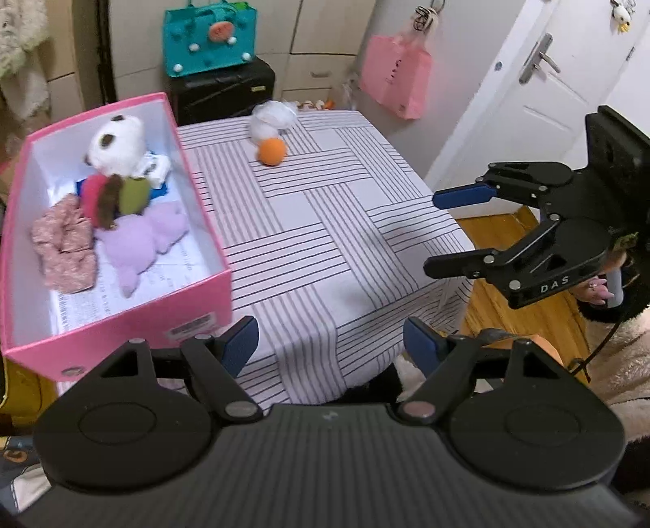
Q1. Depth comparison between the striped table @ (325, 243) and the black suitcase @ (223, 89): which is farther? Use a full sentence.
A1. Of the two, the striped table @ (325, 243) and the black suitcase @ (223, 89), the farther is the black suitcase.

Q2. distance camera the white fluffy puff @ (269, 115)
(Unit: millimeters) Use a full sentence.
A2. From the lens, the white fluffy puff @ (269, 115) is about 420 mm away.

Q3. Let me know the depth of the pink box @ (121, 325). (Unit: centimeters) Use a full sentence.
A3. From where the picture was taken, the pink box @ (121, 325) is about 17.2 cm away.

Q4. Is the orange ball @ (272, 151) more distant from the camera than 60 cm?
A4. no

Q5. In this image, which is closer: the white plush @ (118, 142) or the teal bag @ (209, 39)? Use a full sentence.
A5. Of the white plush @ (118, 142) and the teal bag @ (209, 39), the one in front from the camera's view is the white plush.

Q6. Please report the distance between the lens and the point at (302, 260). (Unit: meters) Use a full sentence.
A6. In camera coordinates, the point at (302, 260) has a depth of 0.357 m.

